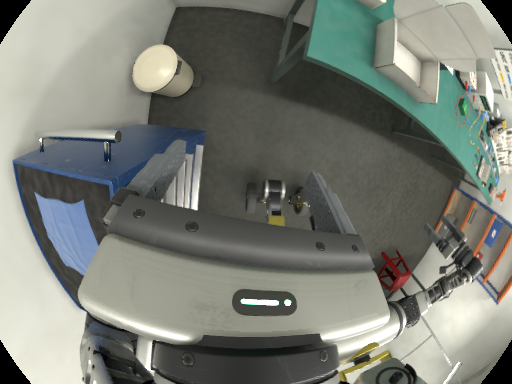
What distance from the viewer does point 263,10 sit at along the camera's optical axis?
72.8 cm

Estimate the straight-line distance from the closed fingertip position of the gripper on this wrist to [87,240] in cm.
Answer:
39.4

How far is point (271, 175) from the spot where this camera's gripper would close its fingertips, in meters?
1.114

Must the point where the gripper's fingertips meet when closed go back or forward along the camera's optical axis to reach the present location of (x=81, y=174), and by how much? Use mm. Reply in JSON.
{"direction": "forward", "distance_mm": 42}

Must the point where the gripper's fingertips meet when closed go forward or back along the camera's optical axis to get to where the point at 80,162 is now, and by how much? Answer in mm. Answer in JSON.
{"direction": "forward", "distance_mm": 79}

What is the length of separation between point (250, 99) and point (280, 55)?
35.1 cm

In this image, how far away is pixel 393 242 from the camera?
176.0cm

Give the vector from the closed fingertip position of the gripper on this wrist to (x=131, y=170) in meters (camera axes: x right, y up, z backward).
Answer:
(-0.214, 0.015, -0.109)

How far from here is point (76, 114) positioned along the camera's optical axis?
37.5 centimetres

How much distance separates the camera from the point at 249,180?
1256 millimetres

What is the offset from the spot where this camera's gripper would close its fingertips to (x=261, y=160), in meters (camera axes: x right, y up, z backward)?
(0.044, 0.192, -1.054)

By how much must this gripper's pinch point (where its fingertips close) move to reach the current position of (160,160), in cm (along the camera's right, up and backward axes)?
(-5.6, -0.3, 4.8)

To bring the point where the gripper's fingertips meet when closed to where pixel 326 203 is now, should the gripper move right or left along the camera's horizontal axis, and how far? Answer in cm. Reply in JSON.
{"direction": "right", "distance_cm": 5.7}

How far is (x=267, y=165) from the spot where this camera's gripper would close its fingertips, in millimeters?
1087

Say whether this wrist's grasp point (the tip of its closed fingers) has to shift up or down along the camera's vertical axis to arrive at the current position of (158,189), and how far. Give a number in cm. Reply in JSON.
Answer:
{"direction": "down", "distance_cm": 2.2}

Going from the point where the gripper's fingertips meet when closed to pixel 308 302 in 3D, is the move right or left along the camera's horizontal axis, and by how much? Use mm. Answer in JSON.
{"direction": "right", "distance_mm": 22}

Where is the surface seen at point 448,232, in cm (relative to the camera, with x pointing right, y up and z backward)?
(327.2, -68.8, -168.2)

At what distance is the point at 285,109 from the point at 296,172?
454mm

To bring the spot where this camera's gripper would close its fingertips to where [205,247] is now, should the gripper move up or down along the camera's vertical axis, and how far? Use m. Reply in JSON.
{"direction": "down", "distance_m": 0.041}

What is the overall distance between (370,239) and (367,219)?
0.329 meters
